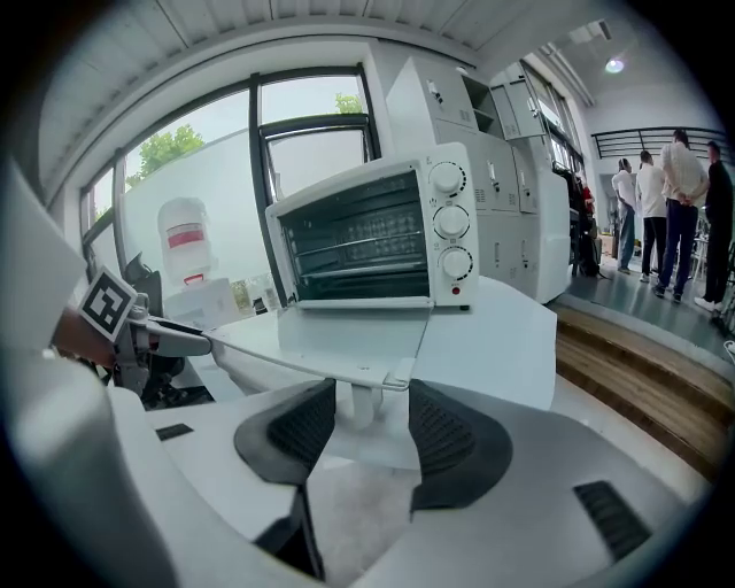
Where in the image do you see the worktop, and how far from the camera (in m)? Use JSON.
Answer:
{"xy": [505, 346], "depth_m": 0.184}

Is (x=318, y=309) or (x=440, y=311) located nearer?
(x=440, y=311)

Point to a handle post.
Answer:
(366,402)

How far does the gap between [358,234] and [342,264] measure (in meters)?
0.114

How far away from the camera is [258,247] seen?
119.4 cm

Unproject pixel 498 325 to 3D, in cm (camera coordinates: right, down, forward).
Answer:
(19.8, 4.6, 23.0)

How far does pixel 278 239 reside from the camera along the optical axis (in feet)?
1.213

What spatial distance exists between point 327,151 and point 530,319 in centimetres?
166.2

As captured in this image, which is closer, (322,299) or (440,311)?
(440,311)

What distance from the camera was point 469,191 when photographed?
0.676 ft

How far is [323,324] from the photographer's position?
0.329 m

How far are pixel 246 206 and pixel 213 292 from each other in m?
0.768

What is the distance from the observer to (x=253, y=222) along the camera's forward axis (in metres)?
1.122

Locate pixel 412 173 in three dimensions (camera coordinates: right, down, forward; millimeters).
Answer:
(69, -197, 242)

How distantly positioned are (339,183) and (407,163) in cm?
12.1

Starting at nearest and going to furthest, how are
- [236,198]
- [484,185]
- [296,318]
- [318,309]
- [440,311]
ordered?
[440,311], [296,318], [318,309], [484,185], [236,198]

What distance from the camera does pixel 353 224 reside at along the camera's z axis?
0.526 meters

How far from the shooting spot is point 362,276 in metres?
0.385

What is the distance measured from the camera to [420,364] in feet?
0.622
